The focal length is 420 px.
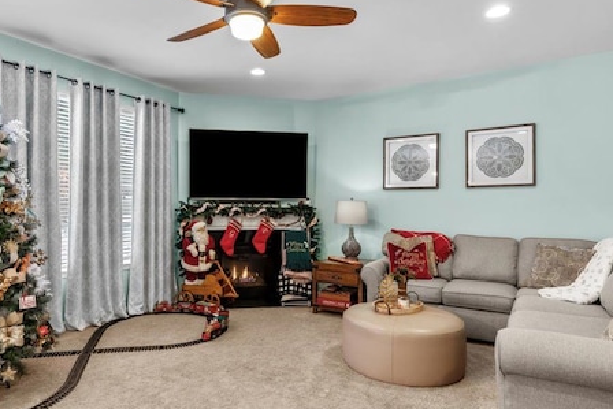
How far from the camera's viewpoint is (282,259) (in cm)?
495

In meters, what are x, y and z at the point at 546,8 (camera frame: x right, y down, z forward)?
(1.62, -1.33, 3.08)

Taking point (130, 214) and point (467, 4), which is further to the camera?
point (130, 214)

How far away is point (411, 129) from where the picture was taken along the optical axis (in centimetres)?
489

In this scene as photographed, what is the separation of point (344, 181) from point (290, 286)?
1448mm

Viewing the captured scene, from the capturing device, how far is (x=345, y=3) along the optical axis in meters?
2.87

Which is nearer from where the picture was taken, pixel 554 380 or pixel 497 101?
pixel 554 380

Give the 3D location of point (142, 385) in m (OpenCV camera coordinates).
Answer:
(-1.04, 1.15, 2.57)

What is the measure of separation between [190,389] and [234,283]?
2275mm

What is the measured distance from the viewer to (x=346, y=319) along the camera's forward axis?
3.00 metres

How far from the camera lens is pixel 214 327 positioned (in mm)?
3558

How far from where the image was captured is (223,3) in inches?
86.9

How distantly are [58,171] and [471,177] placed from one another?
13.2ft

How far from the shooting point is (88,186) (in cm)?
380

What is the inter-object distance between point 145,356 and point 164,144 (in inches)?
96.2

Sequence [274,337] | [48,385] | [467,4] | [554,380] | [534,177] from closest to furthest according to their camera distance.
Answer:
[554,380] < [48,385] < [467,4] < [274,337] < [534,177]

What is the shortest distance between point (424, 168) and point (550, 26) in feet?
5.87

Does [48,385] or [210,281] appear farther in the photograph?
[210,281]

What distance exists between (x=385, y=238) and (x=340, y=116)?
1659mm

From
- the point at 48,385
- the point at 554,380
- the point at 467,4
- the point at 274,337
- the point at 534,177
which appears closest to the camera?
the point at 554,380

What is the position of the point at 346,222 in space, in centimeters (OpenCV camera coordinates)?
(42, 20, 464)

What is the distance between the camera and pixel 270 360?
121 inches

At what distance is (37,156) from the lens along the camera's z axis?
334cm
